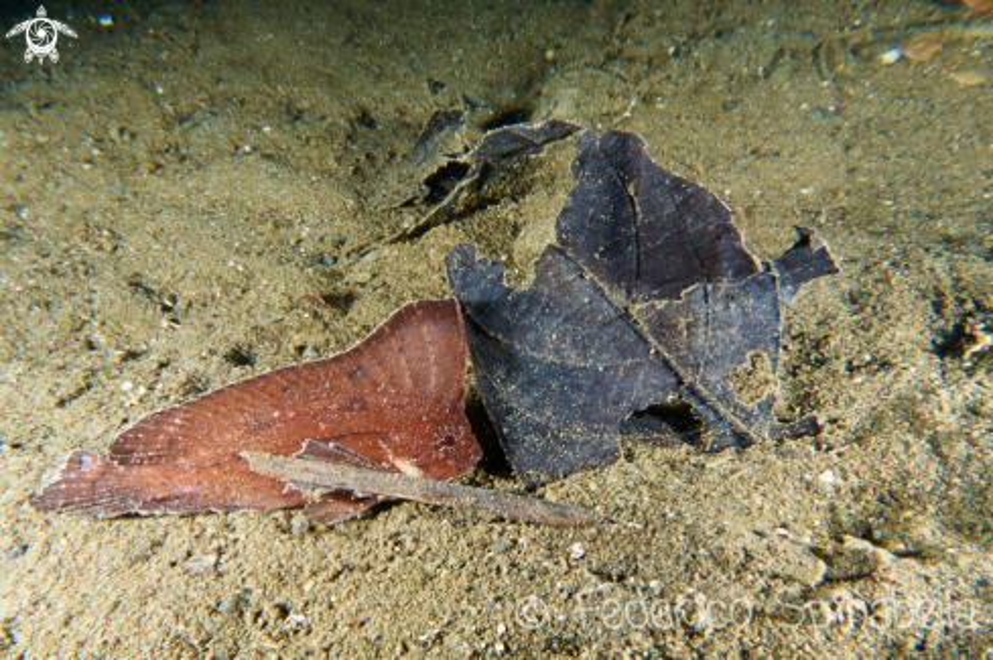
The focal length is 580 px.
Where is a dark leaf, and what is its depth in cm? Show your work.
Pixel: (628, 319)
Endpoints: (482, 388), (811, 234)
Apparent span = √((811 − 482)² + (388 − 234)²) = 363 px
Actual span ≈ 8.0 cm
Distance = focal length × actual span / apparent span = 580 × 8.0 / 363 = 12.8 cm
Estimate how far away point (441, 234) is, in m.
0.18
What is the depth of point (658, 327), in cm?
12.7
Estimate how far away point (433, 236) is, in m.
0.18
